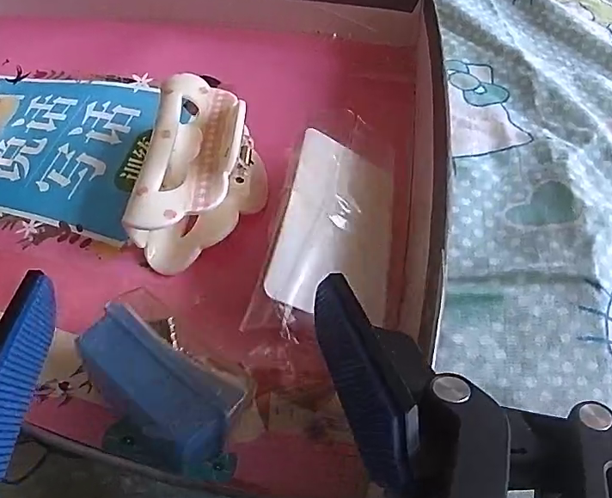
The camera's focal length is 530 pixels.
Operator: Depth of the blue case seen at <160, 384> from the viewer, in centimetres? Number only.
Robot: 11.9
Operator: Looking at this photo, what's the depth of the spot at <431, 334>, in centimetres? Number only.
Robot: 12.4
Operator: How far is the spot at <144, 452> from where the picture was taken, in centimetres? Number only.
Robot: 13.7
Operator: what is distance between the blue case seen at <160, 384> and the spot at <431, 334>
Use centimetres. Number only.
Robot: 6.5
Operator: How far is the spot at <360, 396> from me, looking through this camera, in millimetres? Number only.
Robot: 93
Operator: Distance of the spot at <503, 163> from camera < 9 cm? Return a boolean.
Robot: false
